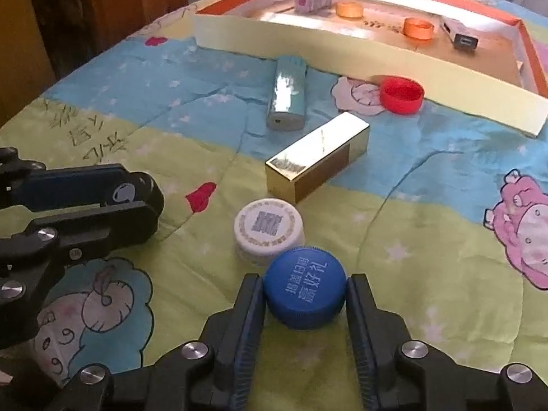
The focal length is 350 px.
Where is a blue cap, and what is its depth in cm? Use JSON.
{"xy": [306, 280], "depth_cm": 11.8}
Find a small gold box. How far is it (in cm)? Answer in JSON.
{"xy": [325, 151], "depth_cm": 16.6}
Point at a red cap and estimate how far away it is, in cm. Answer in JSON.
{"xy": [399, 95], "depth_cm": 22.9}
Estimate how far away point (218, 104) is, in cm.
22.2
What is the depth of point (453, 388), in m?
0.062
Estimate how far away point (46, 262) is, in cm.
8.9
